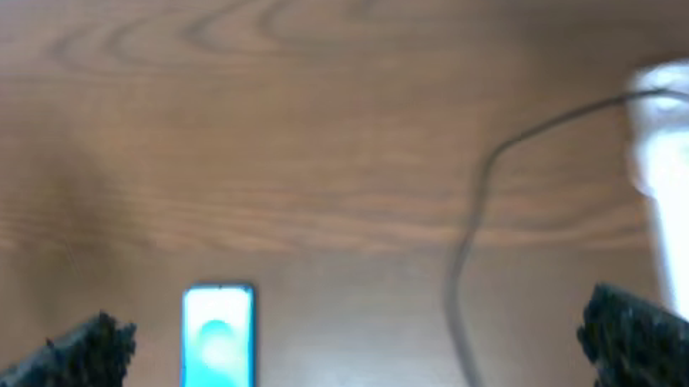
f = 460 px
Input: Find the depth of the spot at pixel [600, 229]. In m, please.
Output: It's 0.390 metres away.
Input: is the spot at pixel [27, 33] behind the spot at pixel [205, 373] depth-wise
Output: yep
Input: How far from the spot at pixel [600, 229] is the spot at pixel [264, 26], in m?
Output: Estimated: 0.388 metres.
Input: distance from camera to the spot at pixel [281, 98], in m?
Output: Around 0.483 metres.
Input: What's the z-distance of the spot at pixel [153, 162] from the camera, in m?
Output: About 0.511 metres from the camera.
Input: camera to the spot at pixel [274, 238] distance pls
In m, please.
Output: Depth: 0.462 metres.
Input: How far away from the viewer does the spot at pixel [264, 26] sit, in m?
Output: I'd say 0.501 metres.
